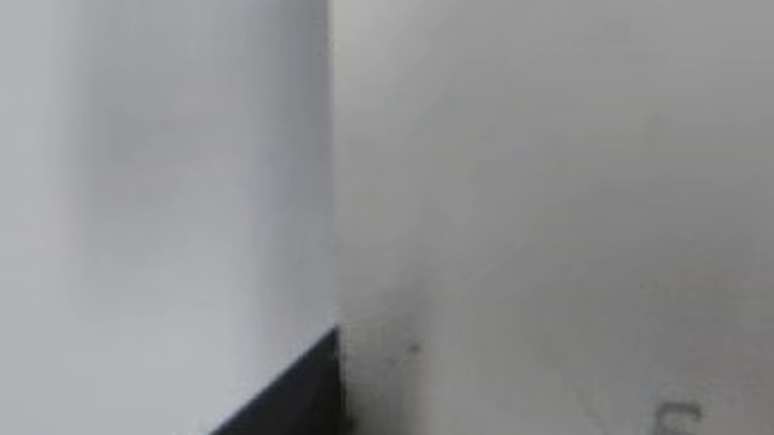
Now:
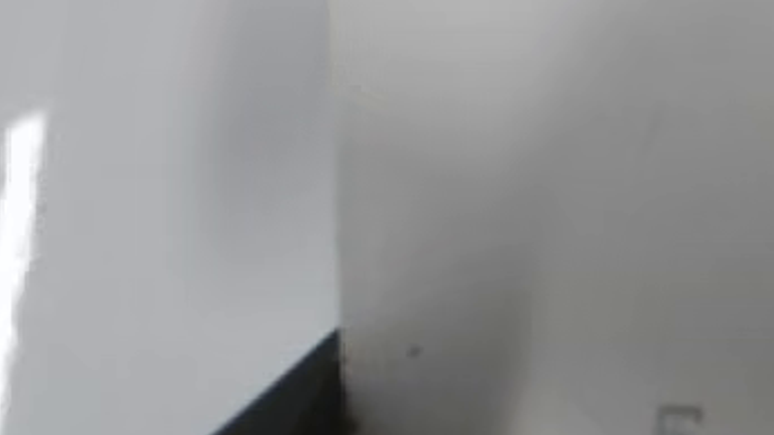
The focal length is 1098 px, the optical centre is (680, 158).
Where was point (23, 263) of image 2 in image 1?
out of view
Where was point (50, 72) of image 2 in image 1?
out of view
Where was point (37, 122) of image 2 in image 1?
out of view
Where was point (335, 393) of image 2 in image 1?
on the gripper
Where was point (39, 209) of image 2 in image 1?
out of view
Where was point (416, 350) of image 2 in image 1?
moved
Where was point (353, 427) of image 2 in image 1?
on the gripper
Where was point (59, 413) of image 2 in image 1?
out of view
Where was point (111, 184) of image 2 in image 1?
out of view
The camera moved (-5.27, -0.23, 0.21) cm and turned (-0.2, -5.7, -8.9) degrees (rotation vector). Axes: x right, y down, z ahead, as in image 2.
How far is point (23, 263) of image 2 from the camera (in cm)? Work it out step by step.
In image 1: out of view, so can't triangulate
Depth ≈ 14.9 cm
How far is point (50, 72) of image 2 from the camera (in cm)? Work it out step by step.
In image 1: out of view, so can't triangulate
Depth ≈ 14.1 cm
